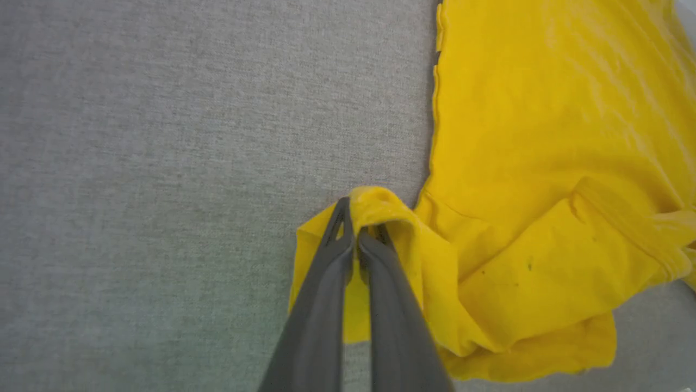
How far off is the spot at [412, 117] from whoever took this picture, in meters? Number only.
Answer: 0.138
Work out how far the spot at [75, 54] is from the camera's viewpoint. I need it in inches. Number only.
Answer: 4.1
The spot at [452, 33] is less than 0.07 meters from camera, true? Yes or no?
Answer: No.
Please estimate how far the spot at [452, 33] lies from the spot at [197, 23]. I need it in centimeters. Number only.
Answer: 13.2
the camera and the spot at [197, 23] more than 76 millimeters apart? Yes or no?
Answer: Yes.
